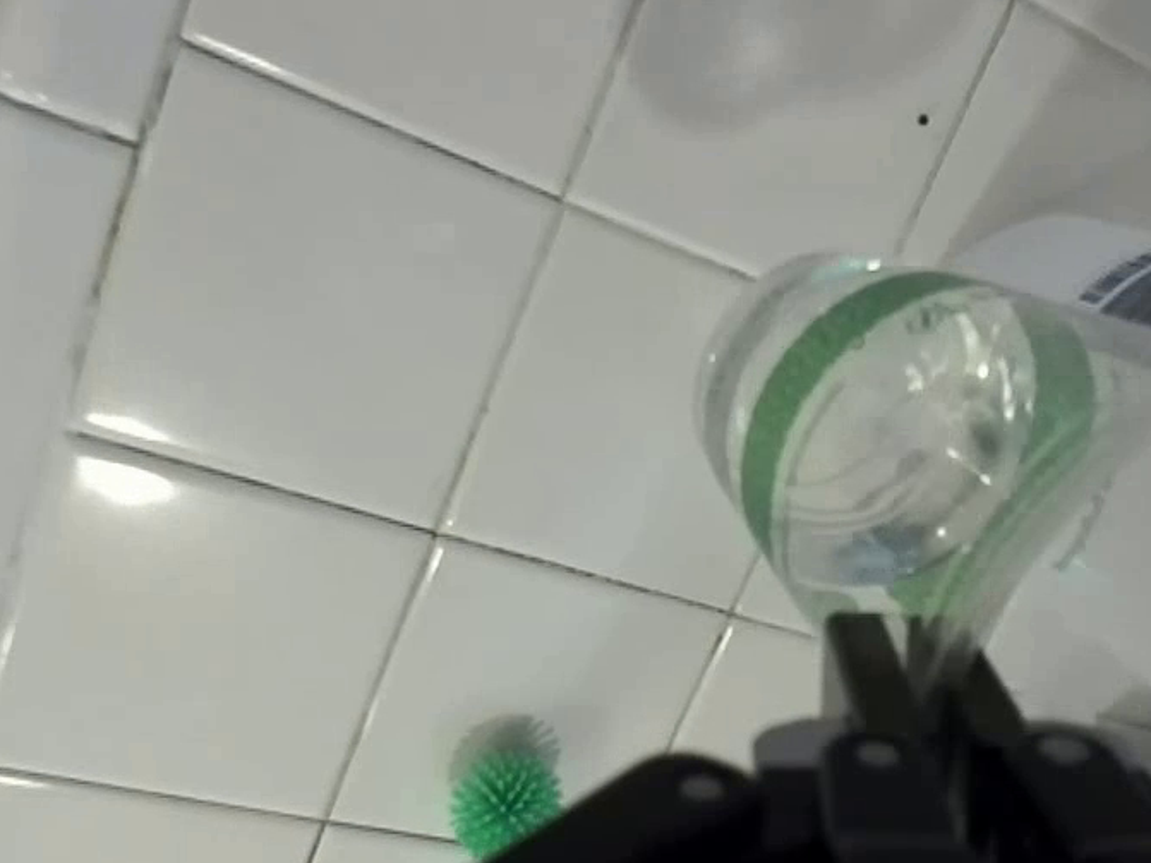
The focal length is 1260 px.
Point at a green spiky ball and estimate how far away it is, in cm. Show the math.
Pixel: (505, 800)
Edge pixels: (452, 826), (549, 768)
Span in pixels = √((549 - 452)² + (826 - 768)²) = 113 px
Real span ≈ 3.8 cm
Depth = focal length × real span / span in pixels = 1260 × 3.8 / 113 = 42.4 cm
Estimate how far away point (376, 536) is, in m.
0.396
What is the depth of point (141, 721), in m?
0.396
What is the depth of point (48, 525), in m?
0.362
